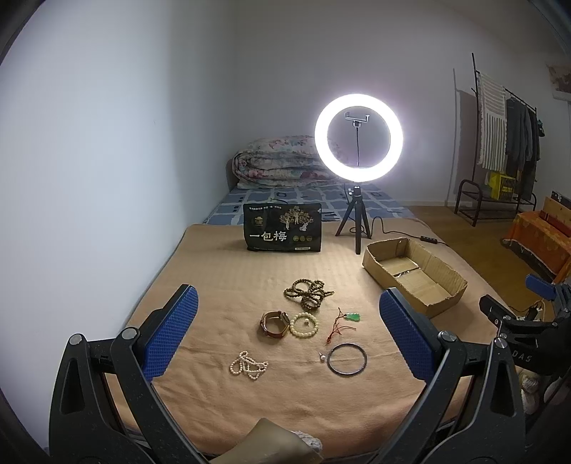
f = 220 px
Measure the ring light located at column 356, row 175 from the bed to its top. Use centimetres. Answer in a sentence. It stands 46 cm high.
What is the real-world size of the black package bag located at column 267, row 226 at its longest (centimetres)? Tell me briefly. Approximately 24 cm.
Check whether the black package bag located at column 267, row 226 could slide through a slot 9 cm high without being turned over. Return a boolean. false
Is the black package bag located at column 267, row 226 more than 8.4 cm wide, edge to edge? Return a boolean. true
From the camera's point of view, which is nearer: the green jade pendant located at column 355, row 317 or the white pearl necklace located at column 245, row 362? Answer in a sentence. It's the white pearl necklace.
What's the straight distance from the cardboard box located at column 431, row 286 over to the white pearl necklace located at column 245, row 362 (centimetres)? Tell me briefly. About 48 cm, straight-line.
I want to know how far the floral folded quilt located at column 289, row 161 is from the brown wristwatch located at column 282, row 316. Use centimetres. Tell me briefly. 112 cm
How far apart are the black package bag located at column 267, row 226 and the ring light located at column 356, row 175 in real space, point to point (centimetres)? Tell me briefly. Roughly 31 cm.
